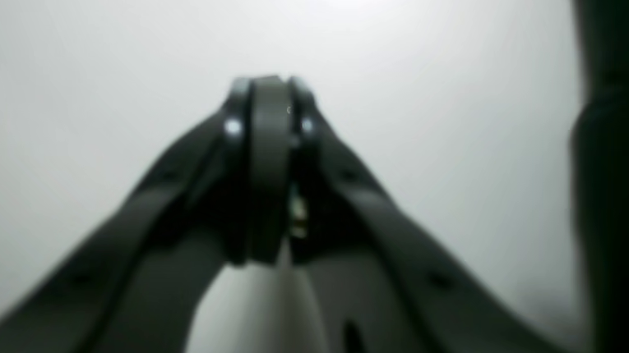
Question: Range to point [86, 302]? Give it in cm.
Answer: 5.6 cm

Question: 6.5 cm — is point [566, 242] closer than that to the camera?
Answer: No

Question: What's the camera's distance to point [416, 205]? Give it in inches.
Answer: 6.5 in

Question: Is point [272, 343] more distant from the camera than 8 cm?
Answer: Yes

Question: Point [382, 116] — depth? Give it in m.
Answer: 0.168 m

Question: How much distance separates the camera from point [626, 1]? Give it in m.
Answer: 0.159 m

